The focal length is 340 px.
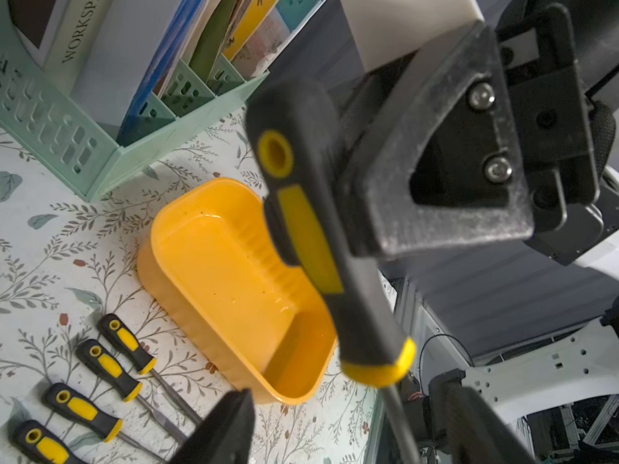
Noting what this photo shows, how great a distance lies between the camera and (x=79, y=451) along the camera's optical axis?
11.36 inches

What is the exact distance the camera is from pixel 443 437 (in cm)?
47.2

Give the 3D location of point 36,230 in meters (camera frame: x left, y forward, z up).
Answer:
(0.238, 0.328, 0.003)

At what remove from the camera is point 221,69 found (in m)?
0.48

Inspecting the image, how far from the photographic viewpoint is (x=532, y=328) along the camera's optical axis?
2.351 ft

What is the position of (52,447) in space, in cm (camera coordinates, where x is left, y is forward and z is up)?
(18.0, 27.0, -14.2)

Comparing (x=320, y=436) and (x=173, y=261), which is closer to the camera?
(x=173, y=261)

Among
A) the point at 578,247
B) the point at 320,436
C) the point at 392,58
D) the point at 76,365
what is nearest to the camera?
the point at 392,58

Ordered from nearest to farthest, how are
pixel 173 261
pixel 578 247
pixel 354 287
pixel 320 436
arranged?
pixel 354 287 → pixel 578 247 → pixel 173 261 → pixel 320 436

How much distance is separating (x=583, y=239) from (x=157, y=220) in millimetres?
347

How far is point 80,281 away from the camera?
13.19 inches

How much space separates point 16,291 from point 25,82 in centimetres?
16.2

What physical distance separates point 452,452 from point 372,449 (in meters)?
0.46

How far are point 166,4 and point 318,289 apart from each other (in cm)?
28.0

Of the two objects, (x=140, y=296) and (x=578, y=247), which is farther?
(x=140, y=296)

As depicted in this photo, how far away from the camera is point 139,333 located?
1.149 feet

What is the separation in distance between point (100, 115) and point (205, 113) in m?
0.12

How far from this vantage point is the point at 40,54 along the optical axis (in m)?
0.29

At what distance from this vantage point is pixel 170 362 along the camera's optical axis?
14.10 inches

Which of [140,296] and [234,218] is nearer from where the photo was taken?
[140,296]

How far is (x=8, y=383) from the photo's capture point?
0.914 ft

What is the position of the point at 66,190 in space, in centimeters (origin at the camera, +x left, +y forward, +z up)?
(23.5, 35.8, 4.0)

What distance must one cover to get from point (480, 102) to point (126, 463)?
35.8 centimetres
